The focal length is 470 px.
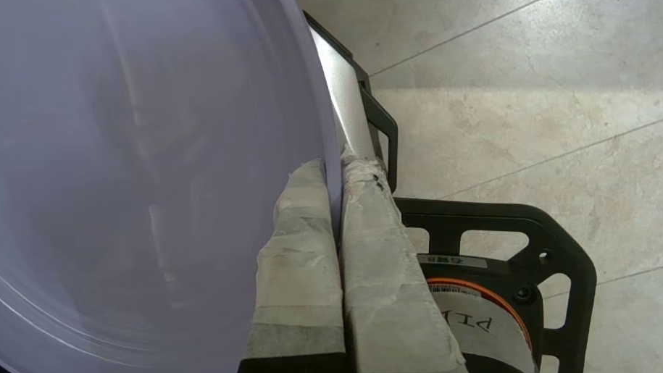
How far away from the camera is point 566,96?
3.355ft

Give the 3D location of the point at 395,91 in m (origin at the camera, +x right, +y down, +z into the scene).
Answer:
(0.142, -0.214, 1.073)

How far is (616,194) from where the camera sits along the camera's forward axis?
1064 mm

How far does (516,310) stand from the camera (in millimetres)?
226

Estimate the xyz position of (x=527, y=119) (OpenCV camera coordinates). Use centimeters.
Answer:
(42.2, -14.6, 104.7)

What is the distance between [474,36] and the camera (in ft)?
3.33

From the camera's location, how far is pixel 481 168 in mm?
1094

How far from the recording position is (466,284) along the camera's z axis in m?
0.22

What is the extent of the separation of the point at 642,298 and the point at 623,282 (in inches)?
2.32

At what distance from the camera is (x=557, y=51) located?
1.00 meters

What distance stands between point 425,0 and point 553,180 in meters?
0.49

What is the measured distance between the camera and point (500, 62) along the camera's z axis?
1.02 m

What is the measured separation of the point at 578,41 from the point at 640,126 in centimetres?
22.2

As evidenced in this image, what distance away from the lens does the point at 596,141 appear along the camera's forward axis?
1.04 meters

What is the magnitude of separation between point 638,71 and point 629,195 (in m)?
0.27

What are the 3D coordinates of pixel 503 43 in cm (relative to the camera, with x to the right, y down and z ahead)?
(35.8, -30.1, 101.1)

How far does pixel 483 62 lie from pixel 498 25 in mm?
77

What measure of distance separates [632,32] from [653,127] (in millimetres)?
201
